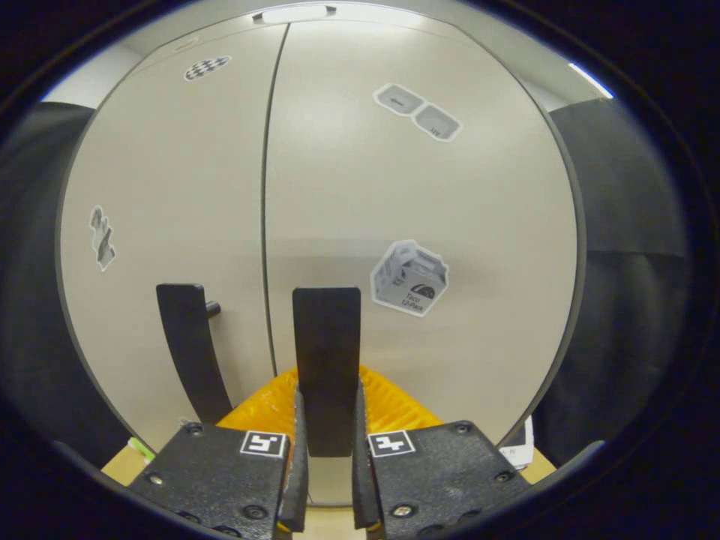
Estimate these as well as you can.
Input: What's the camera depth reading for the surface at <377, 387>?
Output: 11.0 centimetres
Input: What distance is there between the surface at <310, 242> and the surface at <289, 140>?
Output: 7.3 centimetres
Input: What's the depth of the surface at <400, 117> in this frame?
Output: 12.7 centimetres
